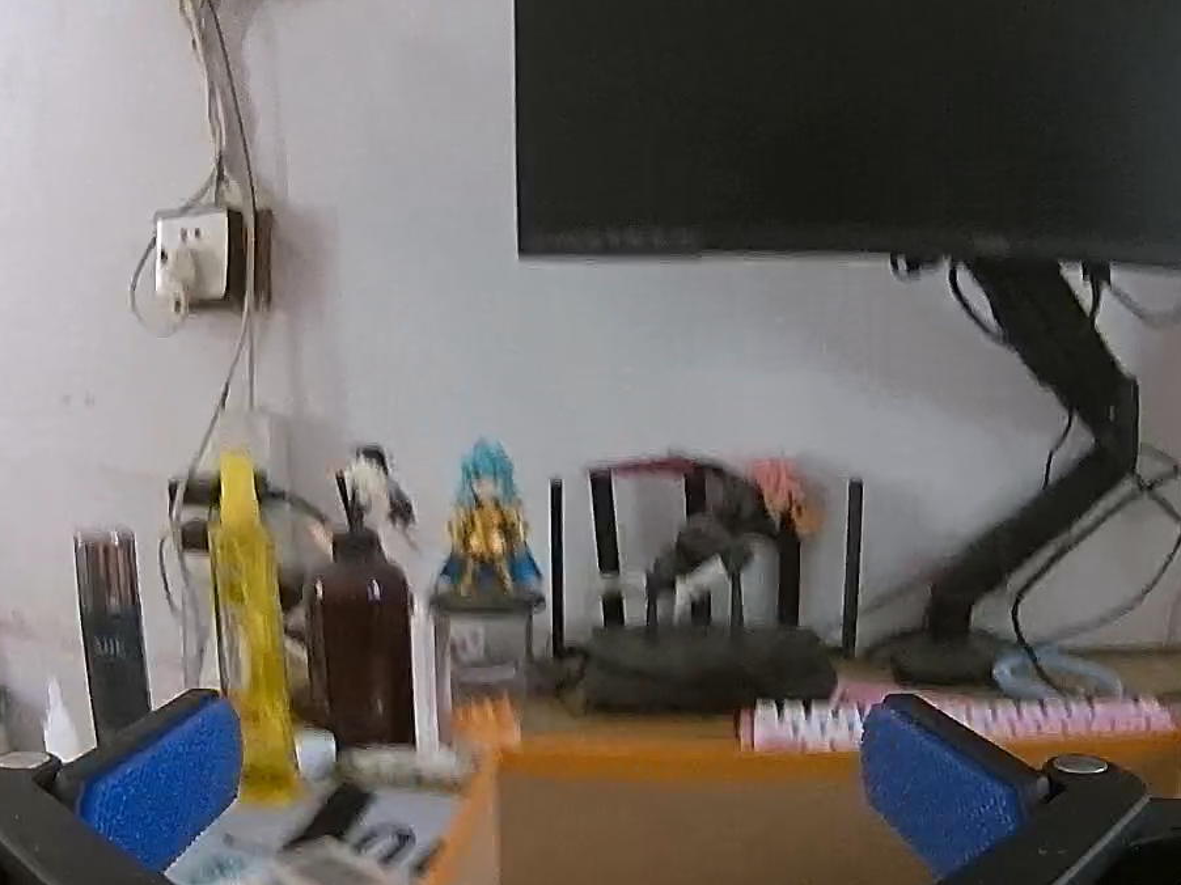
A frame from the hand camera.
Prompt: If this image were projected onto a thin translucent screen, which side of the monitor at pixel column 915, row 25 would the wall socket at pixel column 189, row 254 seem to be on, left or right, to someone standing beside the projector?
Response: Left

Prompt: If this photo were rotated 180 degrees, which would then sit nearer the bottom edge, the small figurine at pixel column 492, row 542 or the wall socket at pixel column 189, row 254?
Response: The wall socket

Prompt: Split the photo with one vertical cut so the bottles at pixel column 352, row 647 and the monitor at pixel column 915, row 25 land in different parts: is the bottles at pixel column 352, row 647 in the right or left part?
Response: Left

Prompt: If the wall socket at pixel column 189, row 254 were pushed sideways until it fit snugly against the small figurine at pixel column 492, row 542, which way would it travel in the photo, right or left?
Response: Right

Prompt: If you faced the camera, which of your ears, right or left, would be farther from the bottles at pixel column 352, row 647?
Response: Left

Prompt: Turn the image a quarter turn anticlockwise: which of the wall socket at pixel column 189, row 254 or the monitor at pixel column 915, row 25 is then nearer the right-hand edge?
Response: The wall socket

